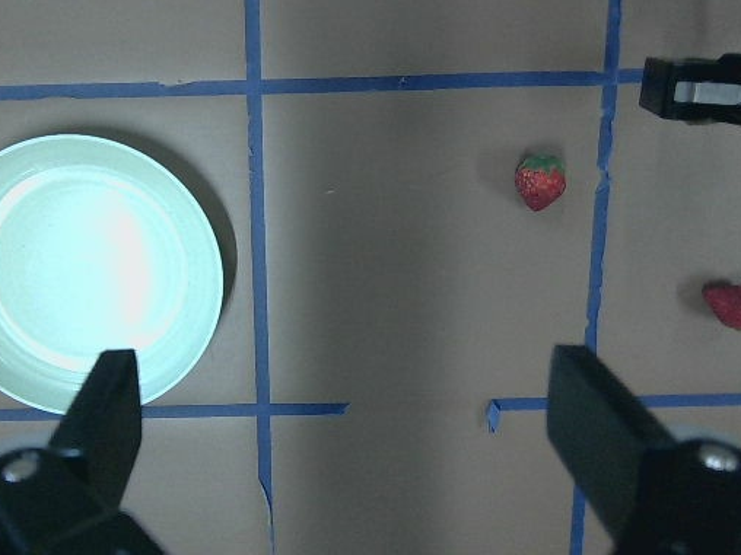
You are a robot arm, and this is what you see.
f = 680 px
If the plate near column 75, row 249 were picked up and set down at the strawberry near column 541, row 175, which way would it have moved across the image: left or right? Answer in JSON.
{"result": "right"}
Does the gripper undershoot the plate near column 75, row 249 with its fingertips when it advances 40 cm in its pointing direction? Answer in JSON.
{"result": false}
